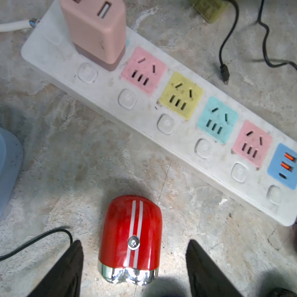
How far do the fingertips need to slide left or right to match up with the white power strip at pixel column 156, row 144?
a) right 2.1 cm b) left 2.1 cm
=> a
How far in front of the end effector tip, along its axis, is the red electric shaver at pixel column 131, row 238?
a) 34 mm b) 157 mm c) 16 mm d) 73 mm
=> a
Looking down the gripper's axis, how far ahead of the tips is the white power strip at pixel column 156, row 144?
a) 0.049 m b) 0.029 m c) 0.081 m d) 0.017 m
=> c
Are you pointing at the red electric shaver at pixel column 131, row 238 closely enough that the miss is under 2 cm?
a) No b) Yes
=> a
